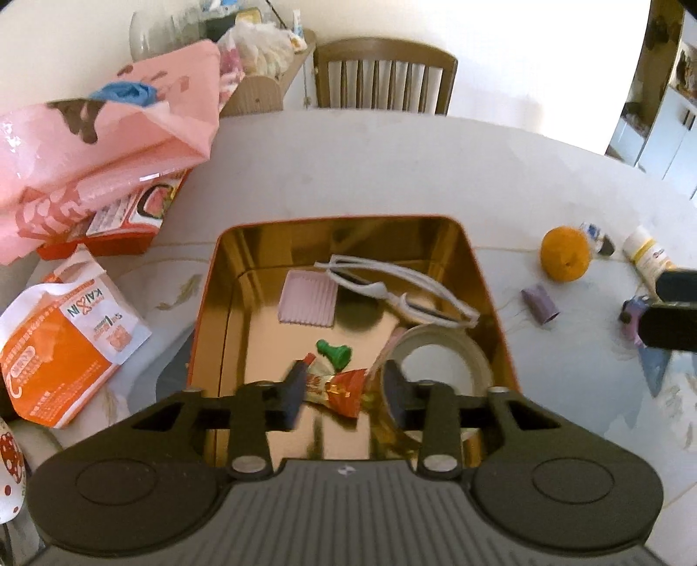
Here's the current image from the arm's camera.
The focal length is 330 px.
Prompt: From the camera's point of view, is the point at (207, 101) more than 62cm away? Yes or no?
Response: No.

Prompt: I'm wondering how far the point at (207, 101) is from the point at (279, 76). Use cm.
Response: About 37.7cm.

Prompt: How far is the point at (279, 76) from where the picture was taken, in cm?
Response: About 53.8cm.

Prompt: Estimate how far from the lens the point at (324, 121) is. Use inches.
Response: About 17.9in.

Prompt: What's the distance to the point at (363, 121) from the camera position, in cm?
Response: About 45.4cm.

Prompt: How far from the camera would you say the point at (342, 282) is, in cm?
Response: About 24.5cm.

